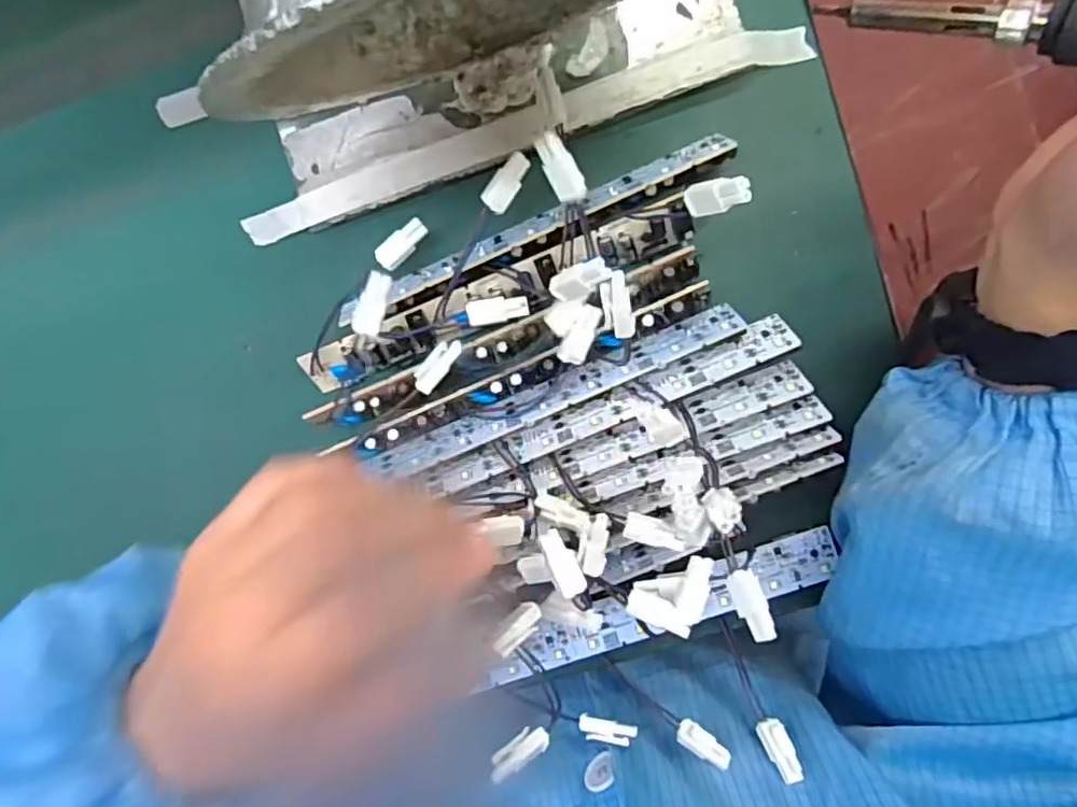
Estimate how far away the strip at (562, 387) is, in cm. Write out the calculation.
Edge pixels: (383, 470), (740, 317)
Physical size ≈ 17.6 cm
Size in the image = √((740 − 383)² + (470 − 317)²) = 388 px
Focal length ≈ 660 px
Distance = focal length × physical size / size in the image = 660 × 17.6 / 388 = 29.9 cm
